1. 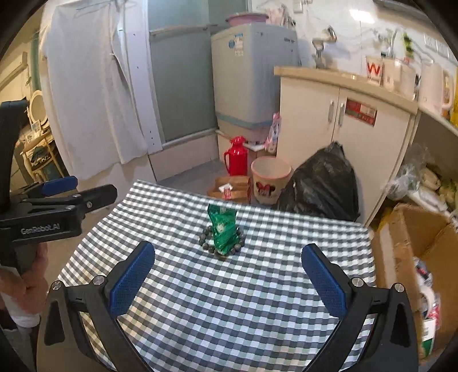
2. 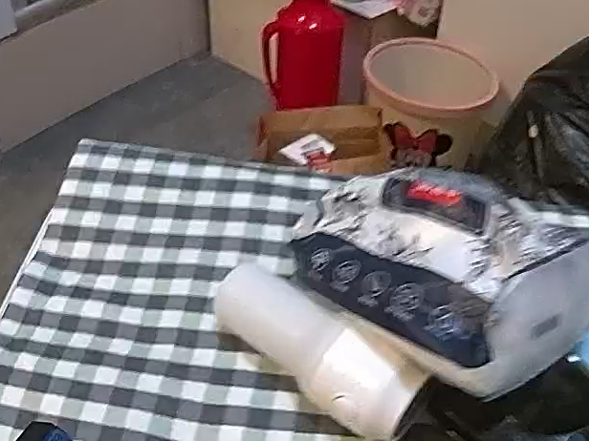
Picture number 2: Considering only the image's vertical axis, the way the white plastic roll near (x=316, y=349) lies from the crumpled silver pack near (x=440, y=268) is down.
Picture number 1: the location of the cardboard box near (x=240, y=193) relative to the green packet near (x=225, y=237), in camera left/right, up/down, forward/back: 6cm to the right, 7cm up and 54cm forward
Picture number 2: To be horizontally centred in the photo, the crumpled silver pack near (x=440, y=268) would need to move left.
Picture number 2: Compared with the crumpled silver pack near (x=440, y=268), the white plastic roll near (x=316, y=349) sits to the left in the photo.
